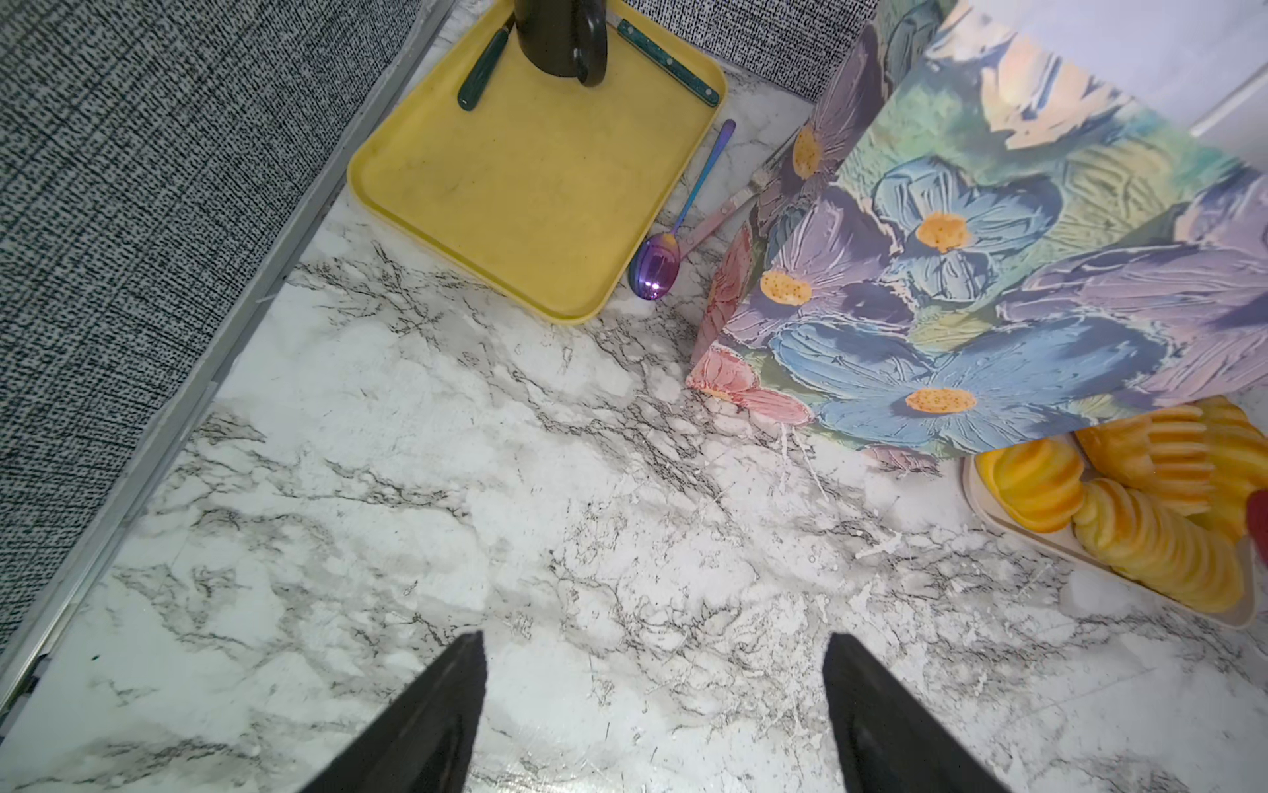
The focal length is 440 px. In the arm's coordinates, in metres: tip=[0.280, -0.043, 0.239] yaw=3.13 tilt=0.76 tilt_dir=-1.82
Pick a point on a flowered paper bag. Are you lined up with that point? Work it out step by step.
Flowered paper bag: at (992, 276)
Going straight down, the gripper lands at: (579, 571)
Gap right in the image ≈ 0.148 m
Gap up in the image ≈ 0.116 m
Image right, in the arm's axes = (cos(yaw), sin(yaw)) = (cos(3.13), sin(3.13)) = (-1.000, 0.012)
Image up, in the arm's axes = (-sin(yaw), cos(yaw)) = (-0.012, -1.000)
Move = gap right · image right + gap up · image up = 0.148 · (-1.000, 0.012) + 0.116 · (-0.012, -1.000) = (-0.149, -0.114) m
Target = tip + move = (0.280, -0.043) + (-0.149, -0.114) = (0.131, -0.157) m
Distance to move = √((-0.149)² + (-0.114)²) = 0.188 m
Lined up (within 0.02 m)? 0.188 ≥ 0.02, so no
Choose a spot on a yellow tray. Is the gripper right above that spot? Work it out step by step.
Yellow tray: at (530, 186)
Going straight down, the gripper lands at: (579, 571)
Gap right in the image ≈ -0.051 m
Gap up in the image ≈ 0.290 m
Image right, in the arm's axes = (cos(yaw), sin(yaw)) = (cos(3.13), sin(3.13)) = (-1.000, 0.012)
Image up, in the arm's axes = (-sin(yaw), cos(yaw)) = (-0.012, -1.000)
Move = gap right · image right + gap up · image up = -0.051 · (-1.000, 0.012) + 0.290 · (-0.012, -1.000) = (0.048, -0.291) m
Target = tip + move = (0.280, -0.043) + (0.048, -0.291) = (0.328, -0.334) m
Distance to move = √(0.048² + (-0.291)²) = 0.295 m
Lined up (within 0.02 m)? 0.295 ≥ 0.02, so no
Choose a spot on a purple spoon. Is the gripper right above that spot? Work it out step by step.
Purple spoon: at (654, 265)
Going straight down, the gripper lands at: (579, 571)
Gap right in the image ≈ 0.052 m
Gap up in the image ≈ 0.224 m
Image right, in the arm's axes = (cos(yaw), sin(yaw)) = (cos(3.13), sin(3.13)) = (-1.000, 0.012)
Image up, in the arm's axes = (-sin(yaw), cos(yaw)) = (-0.012, -1.000)
Move = gap right · image right + gap up · image up = 0.052 · (-1.000, 0.012) + 0.224 · (-0.012, -1.000) = (-0.055, -0.223) m
Target = tip + move = (0.280, -0.043) + (-0.055, -0.223) = (0.225, -0.266) m
Distance to move = √((-0.055)² + (-0.223)²) = 0.230 m
Lined up (within 0.02 m)? 0.230 ≥ 0.02, so no
